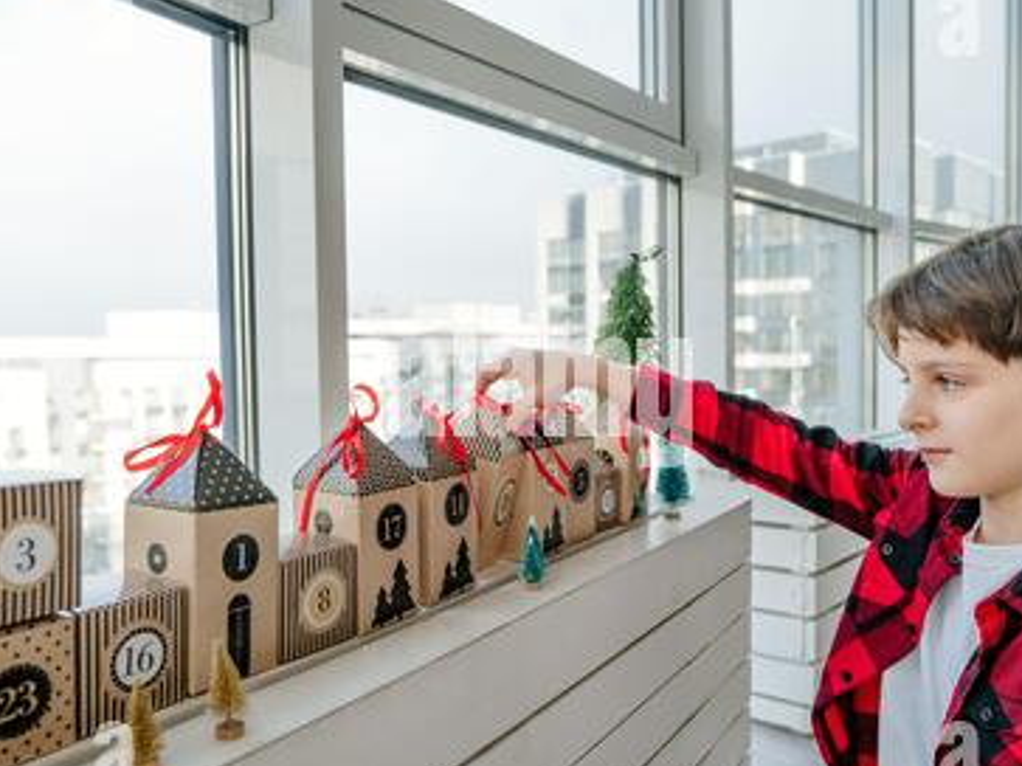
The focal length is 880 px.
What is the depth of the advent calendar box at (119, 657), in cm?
75.6
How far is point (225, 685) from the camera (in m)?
0.73
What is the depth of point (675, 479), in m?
1.72
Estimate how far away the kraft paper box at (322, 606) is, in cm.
92.4
